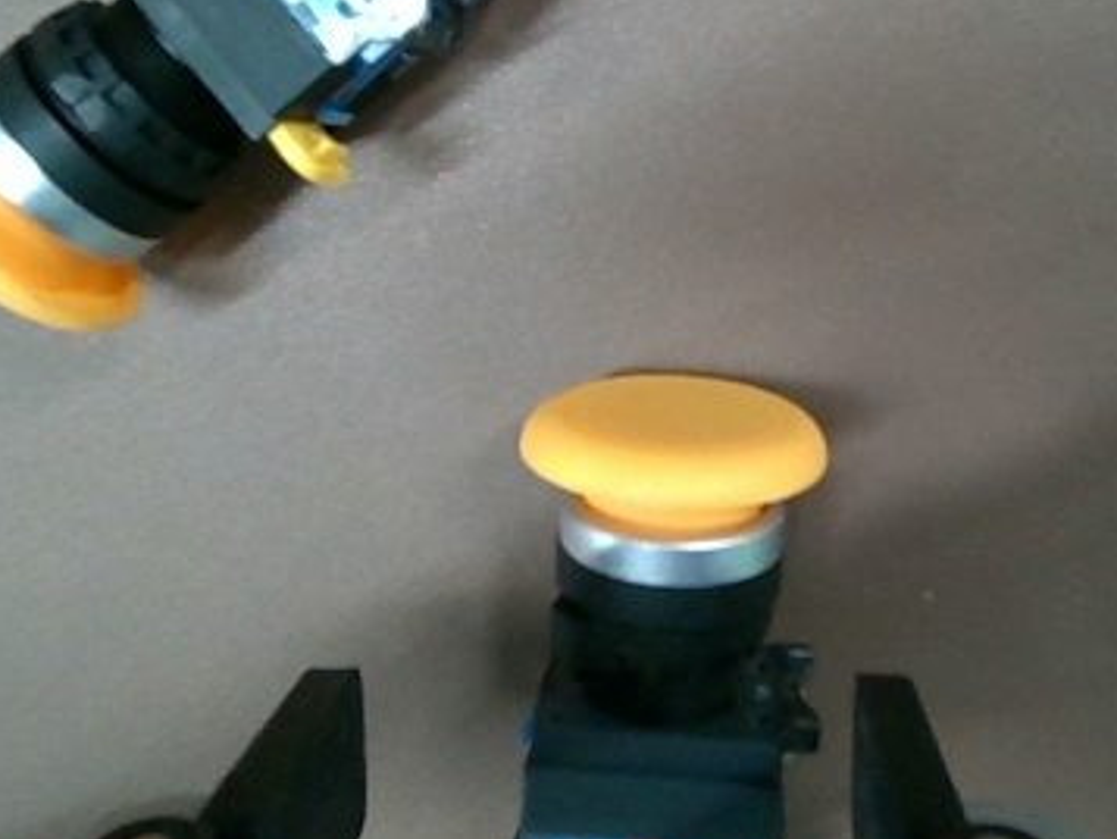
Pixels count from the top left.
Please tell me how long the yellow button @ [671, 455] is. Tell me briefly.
Around 38 mm, longest side.

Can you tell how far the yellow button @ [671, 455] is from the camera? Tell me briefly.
Maybe 145 mm.

